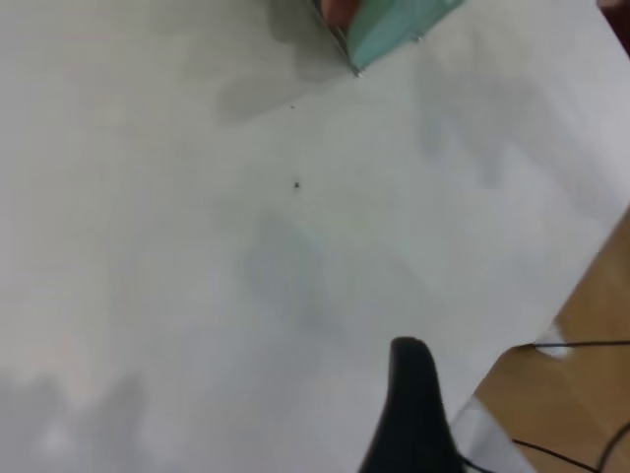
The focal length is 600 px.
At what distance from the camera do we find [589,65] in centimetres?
72.2

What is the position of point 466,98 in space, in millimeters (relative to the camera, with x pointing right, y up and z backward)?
(144, 145, -604)

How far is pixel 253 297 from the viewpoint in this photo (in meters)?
0.449

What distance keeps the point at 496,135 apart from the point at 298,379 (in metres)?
0.331

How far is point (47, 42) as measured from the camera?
0.411 meters

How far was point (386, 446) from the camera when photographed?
0.087 metres

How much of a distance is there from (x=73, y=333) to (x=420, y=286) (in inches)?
11.24

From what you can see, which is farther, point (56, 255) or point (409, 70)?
point (409, 70)

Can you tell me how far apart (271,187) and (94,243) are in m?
0.140

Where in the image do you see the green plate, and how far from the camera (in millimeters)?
(393, 26), 480 millimeters

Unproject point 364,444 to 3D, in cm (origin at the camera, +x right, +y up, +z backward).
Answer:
(3.4, -15.7, -47.3)

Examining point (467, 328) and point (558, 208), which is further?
point (558, 208)

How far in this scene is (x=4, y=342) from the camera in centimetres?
36.4

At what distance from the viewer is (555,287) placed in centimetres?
61.8

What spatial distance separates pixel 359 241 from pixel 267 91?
0.476 ft

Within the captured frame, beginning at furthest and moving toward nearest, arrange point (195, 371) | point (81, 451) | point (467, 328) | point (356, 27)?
1. point (467, 328)
2. point (356, 27)
3. point (195, 371)
4. point (81, 451)

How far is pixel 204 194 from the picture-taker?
445 millimetres

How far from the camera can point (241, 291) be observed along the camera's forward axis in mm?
445
